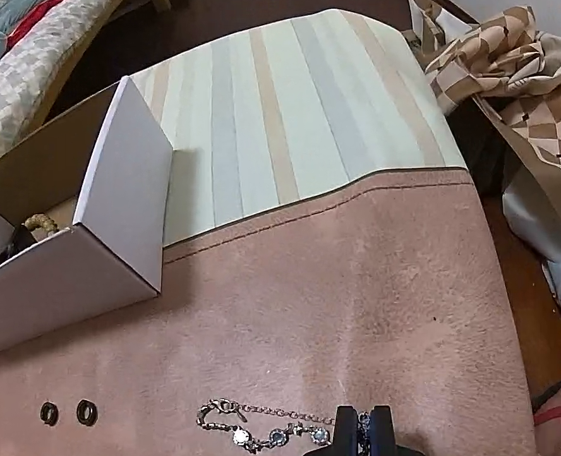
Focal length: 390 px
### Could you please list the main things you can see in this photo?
I can see a white box, a silvery chain with sparkling stones, two small dark rings, a pinkish-brown surface with a striped section, and some checked fabric.

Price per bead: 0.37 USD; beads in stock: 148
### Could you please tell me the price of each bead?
Each bead costs 0.37 USD.

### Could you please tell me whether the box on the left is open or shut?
The box on the left is open at the top.

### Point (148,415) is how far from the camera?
0.169 m

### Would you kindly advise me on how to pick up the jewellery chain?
Please grip it gently and lift it slowly, so that the thin links don't snag or tangle.

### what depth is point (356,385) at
0.149 m

